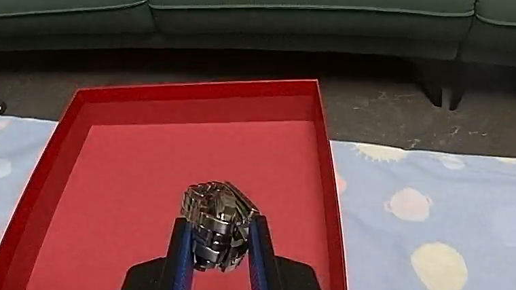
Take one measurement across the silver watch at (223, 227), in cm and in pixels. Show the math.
Real span ≈ 3.0 cm
Endpoints: (212, 181), (233, 267)
Span in pixels = √((233 - 212)² + (267 - 181)²) = 89 px
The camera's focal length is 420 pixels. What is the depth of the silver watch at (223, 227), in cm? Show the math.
Depth = focal length · real span / span in pixels = 420 · 3.0 / 89 = 14.2 cm
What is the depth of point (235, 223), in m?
0.130
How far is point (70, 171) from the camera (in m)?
0.385
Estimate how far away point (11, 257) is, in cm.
27.7
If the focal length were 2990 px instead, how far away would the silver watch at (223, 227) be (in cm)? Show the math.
Depth = focal length · real span / span in pixels = 2990 · 3.0 / 89 = 100.8 cm
